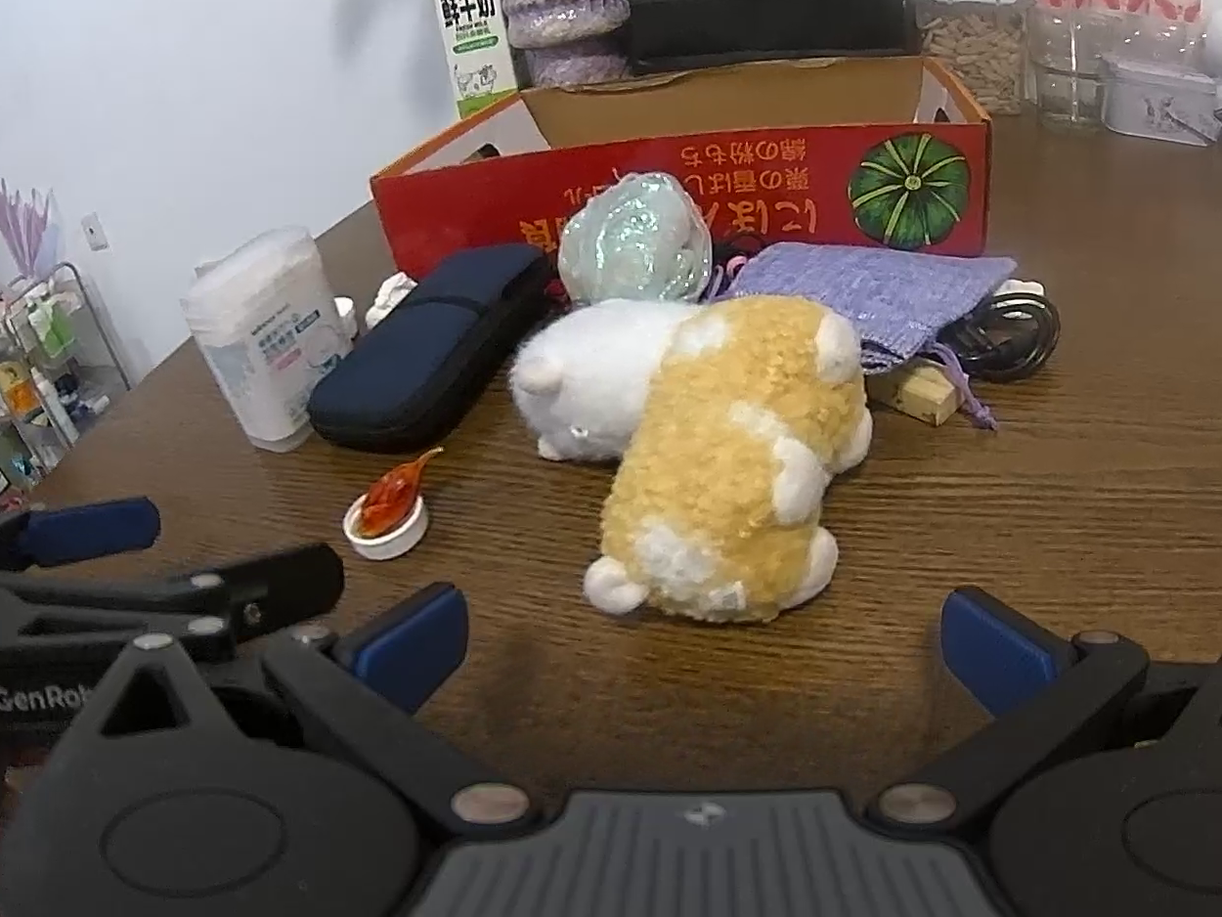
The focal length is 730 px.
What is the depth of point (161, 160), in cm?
99.5
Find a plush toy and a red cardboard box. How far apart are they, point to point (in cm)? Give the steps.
Plush toy: pixel (757, 412), depth ≈ 18.1 cm
Red cardboard box: pixel (854, 147), depth ≈ 31.7 cm
Offset across the image ≈ 13.6 cm
Depth offset = 31.7 - 18.1 = 13.6 cm
Total distance = √(offset across the image² + depth offset²) = √(13.6² + 13.6²) = 19.2 cm
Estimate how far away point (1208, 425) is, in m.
0.230
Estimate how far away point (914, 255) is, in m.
0.306
